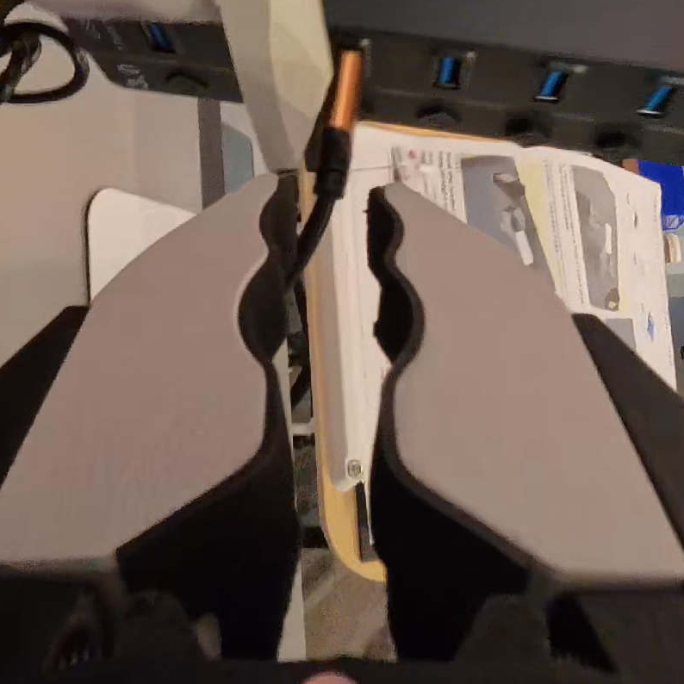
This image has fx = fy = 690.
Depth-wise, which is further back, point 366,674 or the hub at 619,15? hub at 619,15
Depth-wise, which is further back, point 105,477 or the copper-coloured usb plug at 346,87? copper-coloured usb plug at 346,87
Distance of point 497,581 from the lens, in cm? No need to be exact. 7
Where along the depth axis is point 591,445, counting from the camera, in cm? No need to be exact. 8
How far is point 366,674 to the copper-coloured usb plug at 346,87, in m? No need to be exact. 0.11
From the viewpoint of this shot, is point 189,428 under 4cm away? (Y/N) N
